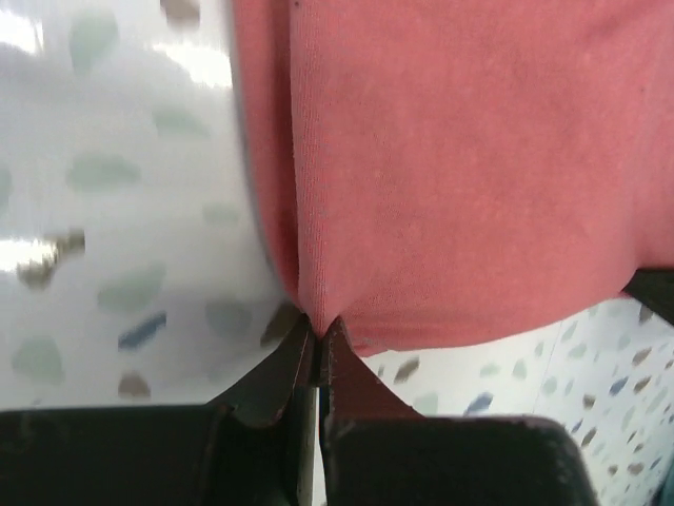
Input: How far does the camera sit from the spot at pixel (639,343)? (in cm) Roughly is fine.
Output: 27 centimeters
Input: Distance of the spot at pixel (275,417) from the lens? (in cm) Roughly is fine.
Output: 6 centimeters
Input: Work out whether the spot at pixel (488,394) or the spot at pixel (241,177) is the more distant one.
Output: The spot at pixel (488,394)
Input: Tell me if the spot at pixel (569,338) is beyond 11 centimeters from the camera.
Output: Yes
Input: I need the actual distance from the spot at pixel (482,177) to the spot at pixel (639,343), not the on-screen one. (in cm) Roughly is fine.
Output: 21 centimeters
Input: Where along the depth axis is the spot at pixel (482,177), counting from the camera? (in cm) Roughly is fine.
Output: 15 centimeters
